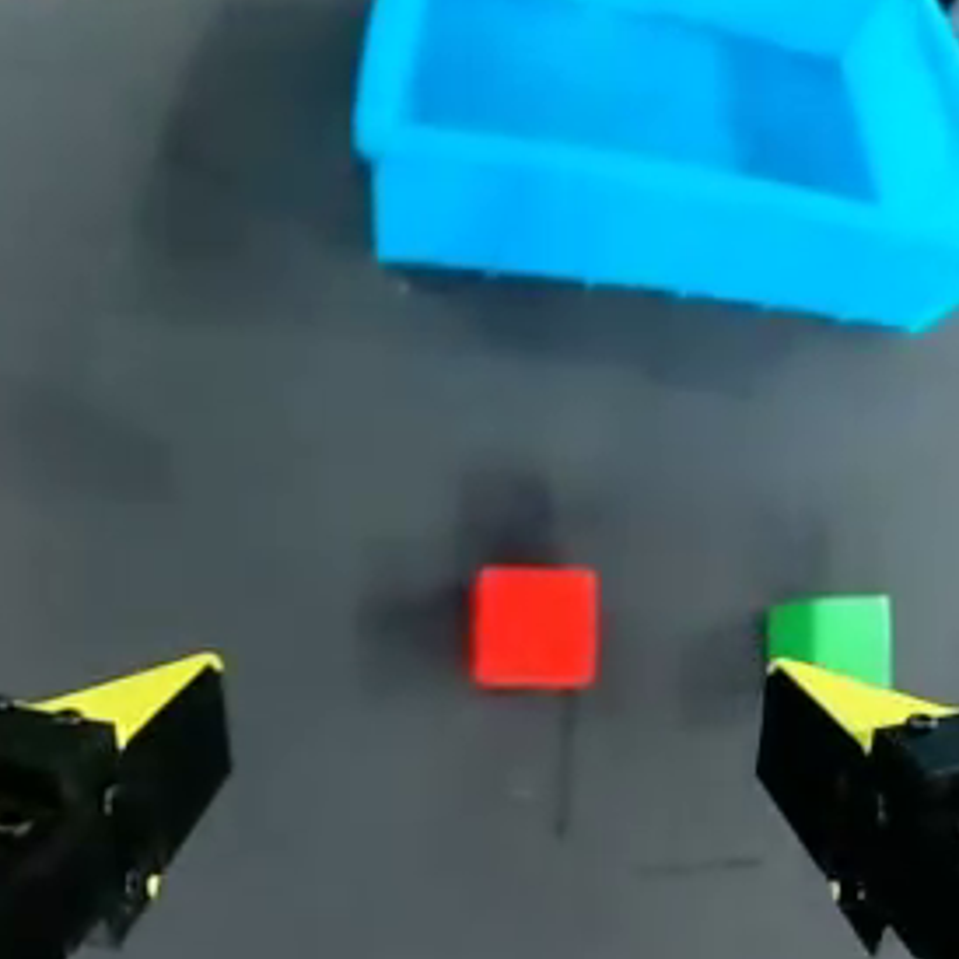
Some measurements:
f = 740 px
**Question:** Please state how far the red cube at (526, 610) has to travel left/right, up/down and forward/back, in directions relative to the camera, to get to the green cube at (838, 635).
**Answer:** 3.7 inches right, 0.6 inches down, 0.4 inches forward

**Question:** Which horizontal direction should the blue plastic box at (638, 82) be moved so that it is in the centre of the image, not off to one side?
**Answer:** Left

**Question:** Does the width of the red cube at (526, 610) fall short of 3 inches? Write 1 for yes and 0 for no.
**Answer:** 1

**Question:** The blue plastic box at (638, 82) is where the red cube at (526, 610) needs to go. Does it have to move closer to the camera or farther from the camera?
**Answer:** Farther

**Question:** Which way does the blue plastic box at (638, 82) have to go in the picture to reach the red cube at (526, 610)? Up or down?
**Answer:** Down

